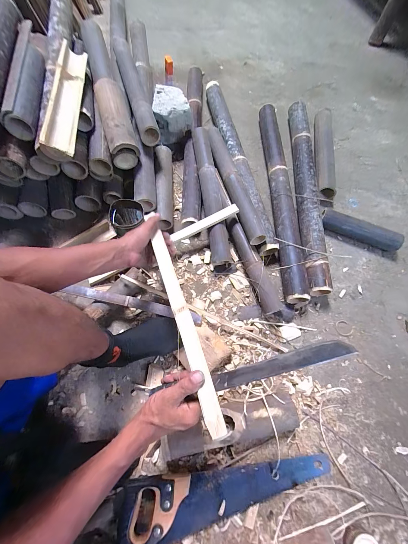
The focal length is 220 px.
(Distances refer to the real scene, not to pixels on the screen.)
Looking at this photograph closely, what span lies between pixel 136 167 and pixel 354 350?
711 mm

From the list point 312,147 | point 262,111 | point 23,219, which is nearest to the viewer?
point 23,219

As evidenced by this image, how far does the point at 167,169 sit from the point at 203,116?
476 millimetres

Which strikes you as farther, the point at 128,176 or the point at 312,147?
the point at 312,147

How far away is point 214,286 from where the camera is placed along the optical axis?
0.68 metres

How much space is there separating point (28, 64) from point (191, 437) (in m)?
1.02

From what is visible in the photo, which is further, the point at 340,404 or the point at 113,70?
the point at 113,70

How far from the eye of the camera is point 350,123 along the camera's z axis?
0.94m

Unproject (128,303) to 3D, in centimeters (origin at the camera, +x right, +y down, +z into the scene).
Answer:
(-19.6, 8.1, 58.6)

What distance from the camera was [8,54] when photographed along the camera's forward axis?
22.05 inches

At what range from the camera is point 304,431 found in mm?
539

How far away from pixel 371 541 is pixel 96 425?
625mm

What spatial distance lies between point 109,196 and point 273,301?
0.61 m

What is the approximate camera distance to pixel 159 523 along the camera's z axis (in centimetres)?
44.3

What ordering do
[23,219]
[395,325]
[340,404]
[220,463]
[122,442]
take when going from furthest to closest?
[23,219]
[395,325]
[340,404]
[220,463]
[122,442]

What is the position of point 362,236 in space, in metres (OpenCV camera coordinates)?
(0.495, -0.113, 0.703)

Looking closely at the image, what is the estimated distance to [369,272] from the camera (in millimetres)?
696

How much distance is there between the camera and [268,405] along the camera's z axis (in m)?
0.51

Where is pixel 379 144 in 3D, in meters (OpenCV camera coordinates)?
(0.705, -0.513, 0.901)

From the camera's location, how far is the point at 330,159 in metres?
0.81

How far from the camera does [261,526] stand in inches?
18.69

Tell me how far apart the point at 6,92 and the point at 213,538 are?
3.528 ft

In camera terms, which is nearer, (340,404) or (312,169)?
(340,404)
